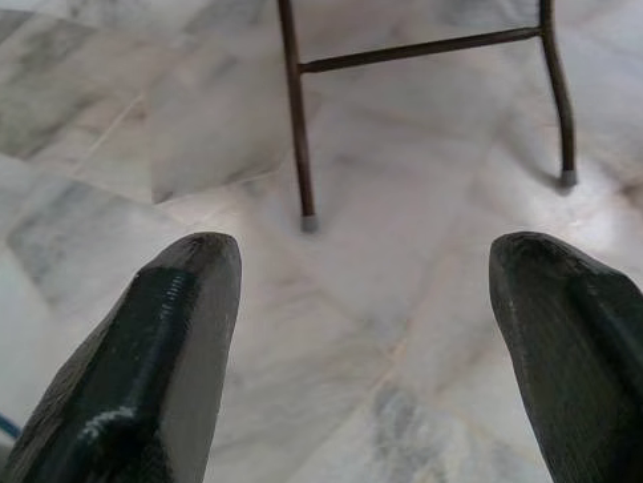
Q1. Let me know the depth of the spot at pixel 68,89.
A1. The depth is 37.8 in.

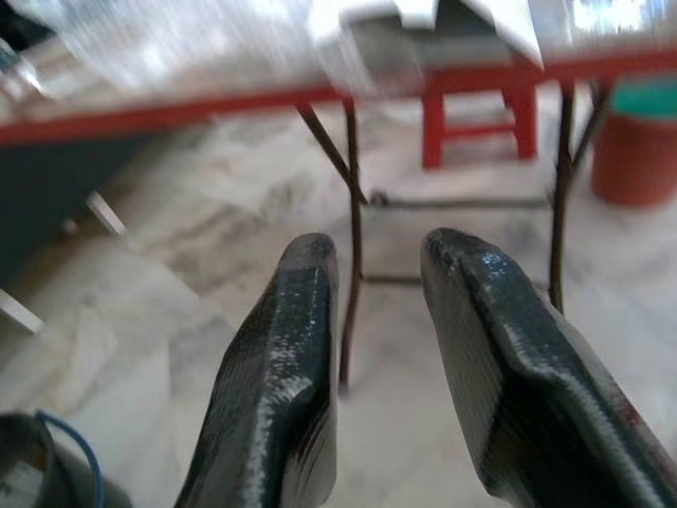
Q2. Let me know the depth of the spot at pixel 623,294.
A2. The depth is 35.9 in.

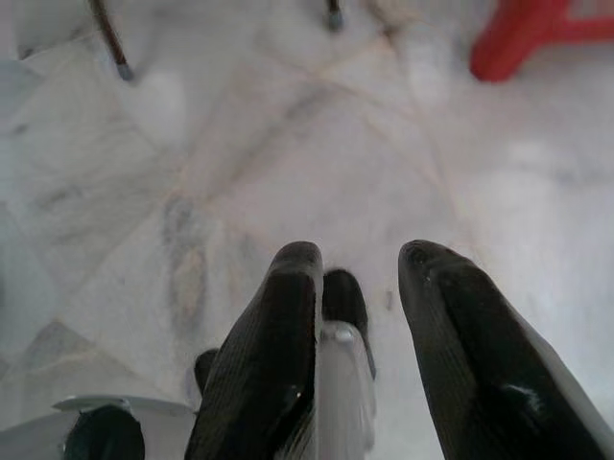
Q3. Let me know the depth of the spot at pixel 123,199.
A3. The depth is 28.9 in.

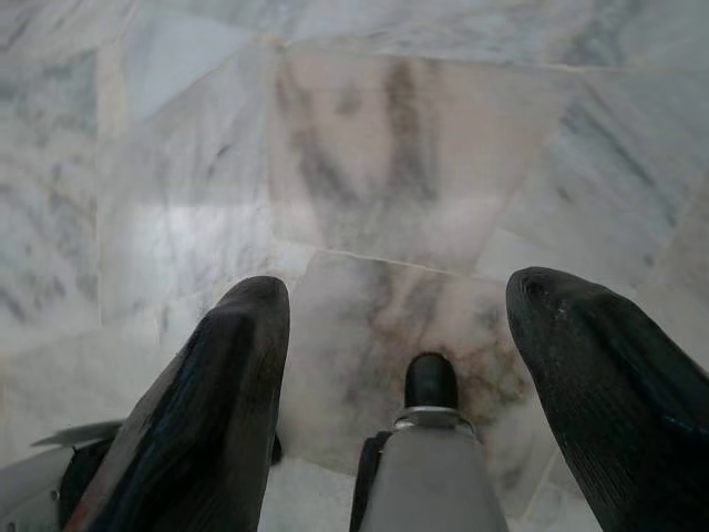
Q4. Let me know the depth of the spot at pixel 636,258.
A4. The depth is 23.8 in.

